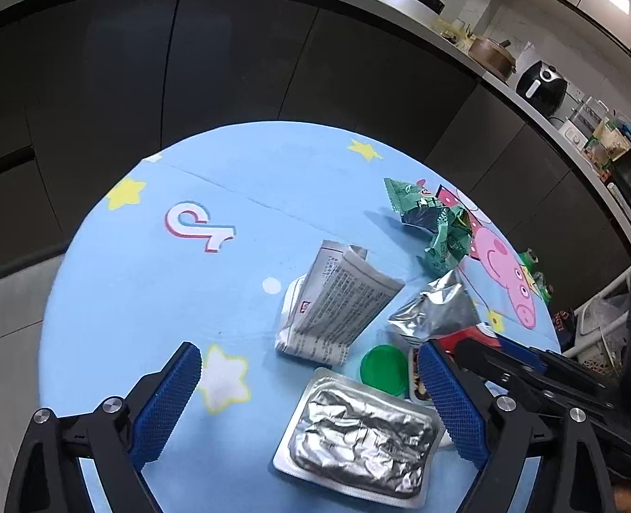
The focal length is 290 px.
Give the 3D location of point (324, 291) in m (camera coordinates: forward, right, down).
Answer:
(0.148, 0.005, 0.018)

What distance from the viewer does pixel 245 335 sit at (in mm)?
170

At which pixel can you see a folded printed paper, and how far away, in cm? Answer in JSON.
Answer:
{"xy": [338, 309], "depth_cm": 15.2}

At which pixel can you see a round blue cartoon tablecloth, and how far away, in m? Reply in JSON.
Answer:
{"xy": [141, 282], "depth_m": 0.163}

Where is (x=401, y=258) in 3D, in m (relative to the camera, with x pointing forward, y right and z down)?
(0.262, 0.080, 0.002)

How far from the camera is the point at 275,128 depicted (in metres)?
0.326

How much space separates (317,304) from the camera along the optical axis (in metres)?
0.152

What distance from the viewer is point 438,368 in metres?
0.096

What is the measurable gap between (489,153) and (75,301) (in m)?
1.563

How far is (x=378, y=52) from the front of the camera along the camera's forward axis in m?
0.718

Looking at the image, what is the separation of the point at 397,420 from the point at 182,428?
0.122m

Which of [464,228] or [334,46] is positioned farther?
[334,46]

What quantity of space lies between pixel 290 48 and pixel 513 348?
0.756 meters

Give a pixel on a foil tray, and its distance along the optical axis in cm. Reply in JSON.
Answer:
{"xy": [361, 442], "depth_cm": 13.7}

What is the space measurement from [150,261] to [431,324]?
18.9cm

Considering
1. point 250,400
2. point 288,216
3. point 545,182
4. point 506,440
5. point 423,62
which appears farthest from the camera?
point 545,182

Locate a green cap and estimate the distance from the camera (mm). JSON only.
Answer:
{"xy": [382, 368], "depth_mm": 181}

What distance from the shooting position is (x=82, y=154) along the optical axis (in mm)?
481

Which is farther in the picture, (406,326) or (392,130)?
(392,130)

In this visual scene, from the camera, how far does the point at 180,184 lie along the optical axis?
0.730 feet

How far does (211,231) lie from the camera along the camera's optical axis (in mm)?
206
